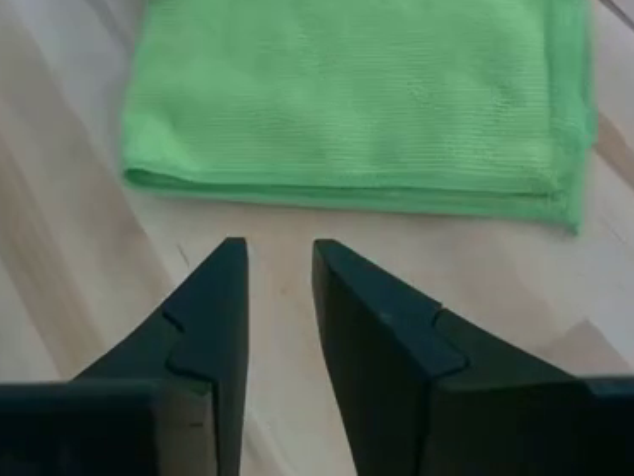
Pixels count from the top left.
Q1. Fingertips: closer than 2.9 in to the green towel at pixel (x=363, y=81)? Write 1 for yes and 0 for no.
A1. 0

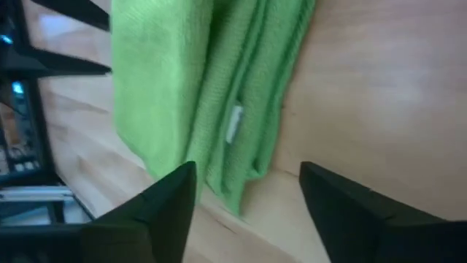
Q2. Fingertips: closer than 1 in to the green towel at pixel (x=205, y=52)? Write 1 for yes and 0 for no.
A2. 0

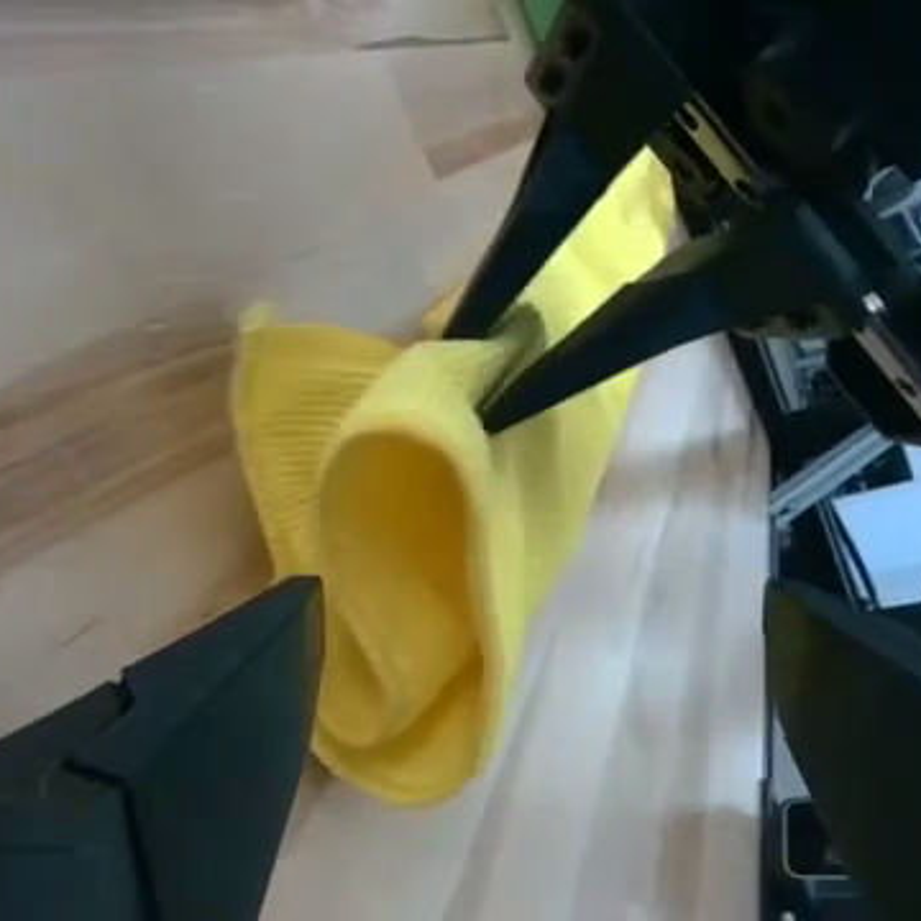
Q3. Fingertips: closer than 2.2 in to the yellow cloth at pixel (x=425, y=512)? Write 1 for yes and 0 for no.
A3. 1

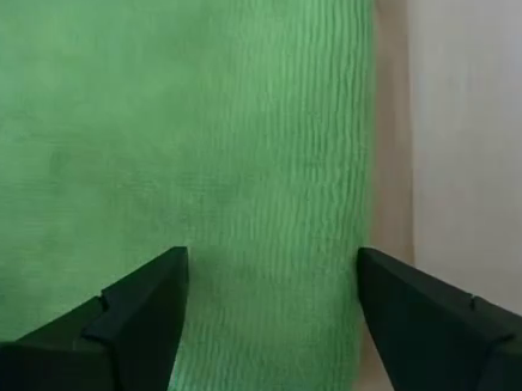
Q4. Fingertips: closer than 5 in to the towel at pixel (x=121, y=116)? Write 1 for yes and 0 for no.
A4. 1

